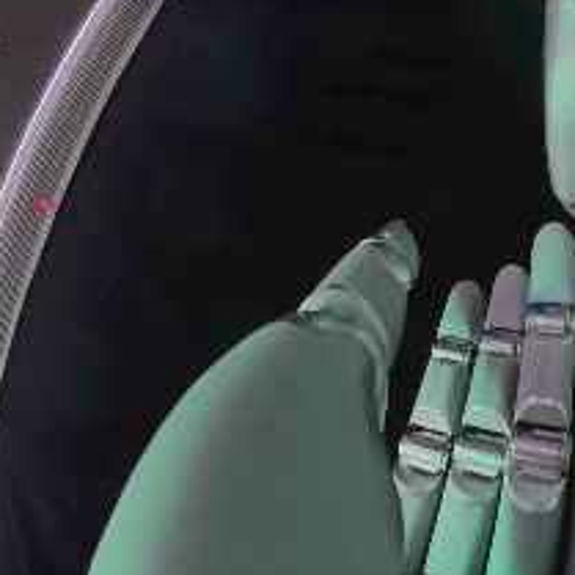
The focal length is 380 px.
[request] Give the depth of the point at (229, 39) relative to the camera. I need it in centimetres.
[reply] Its depth is about 102.6 centimetres.
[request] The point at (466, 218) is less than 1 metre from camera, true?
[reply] yes
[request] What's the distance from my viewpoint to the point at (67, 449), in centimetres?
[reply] Maybe 84.7 centimetres.
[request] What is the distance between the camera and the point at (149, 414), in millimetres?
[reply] About 756 millimetres.
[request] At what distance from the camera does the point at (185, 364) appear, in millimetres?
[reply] The point at (185, 364) sits about 750 millimetres away.
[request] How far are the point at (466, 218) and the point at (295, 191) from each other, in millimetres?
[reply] My estimate is 332 millimetres.
